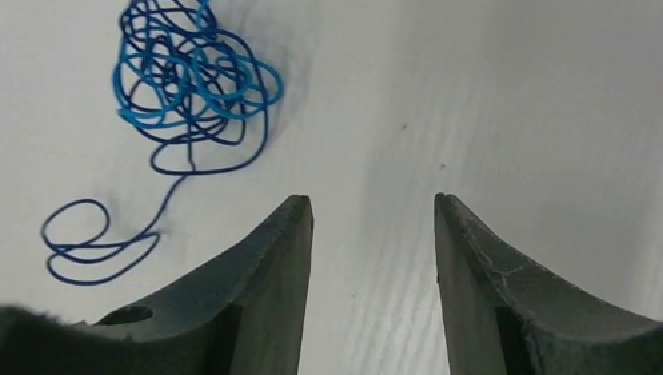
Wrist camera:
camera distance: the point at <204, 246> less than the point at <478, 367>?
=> no
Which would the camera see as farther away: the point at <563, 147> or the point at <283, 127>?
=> the point at <283, 127>
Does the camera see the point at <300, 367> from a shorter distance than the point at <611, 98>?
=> no
